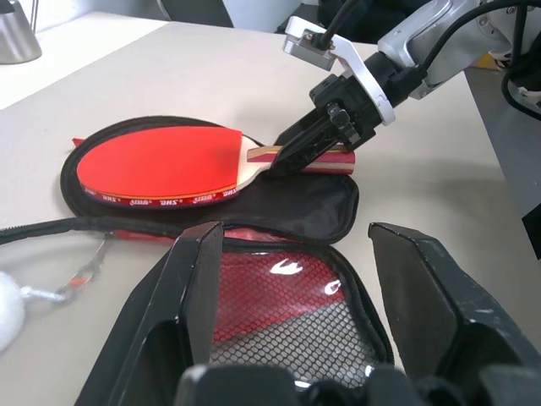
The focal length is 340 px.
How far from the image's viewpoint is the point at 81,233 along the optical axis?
0.859 feet

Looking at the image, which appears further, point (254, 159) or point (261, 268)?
point (254, 159)

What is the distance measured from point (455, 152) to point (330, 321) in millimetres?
250

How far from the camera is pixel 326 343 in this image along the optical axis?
19.7 centimetres

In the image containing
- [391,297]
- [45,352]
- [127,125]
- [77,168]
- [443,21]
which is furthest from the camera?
[127,125]

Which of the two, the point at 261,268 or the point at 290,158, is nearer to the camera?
the point at 261,268

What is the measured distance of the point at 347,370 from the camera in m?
0.187

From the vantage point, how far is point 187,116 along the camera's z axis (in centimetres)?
40.4

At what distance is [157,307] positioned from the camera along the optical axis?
63 millimetres

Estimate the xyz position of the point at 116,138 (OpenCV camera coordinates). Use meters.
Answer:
(-0.155, -0.065, 0.337)

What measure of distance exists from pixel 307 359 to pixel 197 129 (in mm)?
250

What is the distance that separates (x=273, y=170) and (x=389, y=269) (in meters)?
0.211

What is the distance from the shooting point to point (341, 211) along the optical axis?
0.271m

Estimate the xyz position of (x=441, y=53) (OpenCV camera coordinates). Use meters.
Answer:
(0.127, -0.110, 0.247)

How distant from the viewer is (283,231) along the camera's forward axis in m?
0.239

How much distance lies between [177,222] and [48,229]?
0.086m

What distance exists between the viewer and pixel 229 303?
0.211 m
